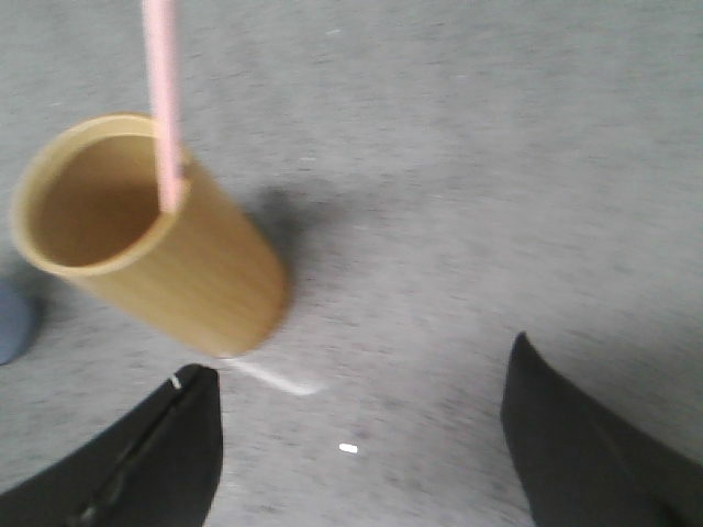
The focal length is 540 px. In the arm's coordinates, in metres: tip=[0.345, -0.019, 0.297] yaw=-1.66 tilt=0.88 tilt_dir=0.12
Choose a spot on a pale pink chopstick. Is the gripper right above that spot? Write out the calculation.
Pale pink chopstick: pixel (167, 101)
Spot straight below the gripper: (453, 482)
Offset right in the image ≈ -0.067 m
Offset up in the image ≈ 0.107 m
Image right, in the arm's axes = (cos(yaw), sin(yaw)) = (cos(-1.66), sin(-1.66)) = (-0.089, -0.996)
Image up, in the arm's axes = (-sin(yaw), cos(yaw)) = (0.996, -0.089)
Move = offset right × image right + offset up × image up = -0.067 × (-0.089, -0.996) + 0.107 × (0.996, -0.089) = (0.113, 0.057) m
Target = tip + move = (0.345, -0.019) + (0.113, 0.057) = (0.458, 0.038) m
Length of the move = √(0.113² + 0.057²) = 0.127 m
Lined up (within 0.02 m)? 0.127 ≥ 0.02, so no
